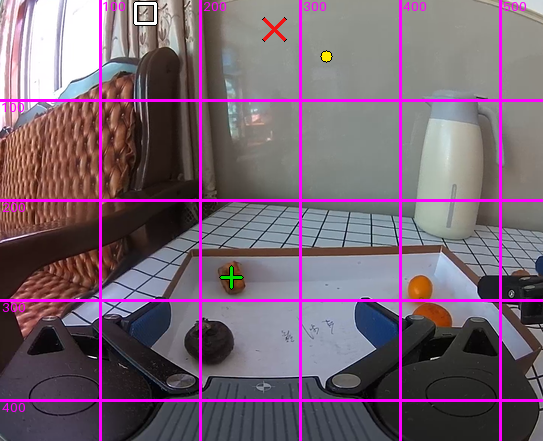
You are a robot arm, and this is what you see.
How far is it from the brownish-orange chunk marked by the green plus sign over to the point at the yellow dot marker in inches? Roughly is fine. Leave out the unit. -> 20
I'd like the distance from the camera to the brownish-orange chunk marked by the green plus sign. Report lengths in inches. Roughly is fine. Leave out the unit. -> 12
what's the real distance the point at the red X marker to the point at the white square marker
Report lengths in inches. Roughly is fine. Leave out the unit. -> 14
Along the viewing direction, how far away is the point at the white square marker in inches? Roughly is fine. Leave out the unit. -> 21
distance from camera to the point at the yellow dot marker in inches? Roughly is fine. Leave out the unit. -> 22
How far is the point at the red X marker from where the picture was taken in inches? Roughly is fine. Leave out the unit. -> 22
